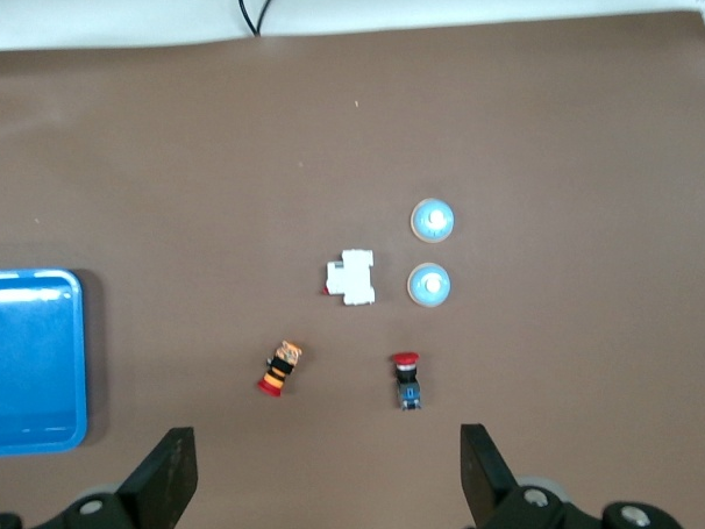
Prompt: Estimate how far from the lens the spot at (286, 135) is.
Response: 69.2 centimeters

Prompt: Checking: how far is the spot at (557, 136) from my camera right now?
Response: 69.9 centimeters

Prompt: the depth at the spot at (25, 497)?
Response: 66.6 centimeters

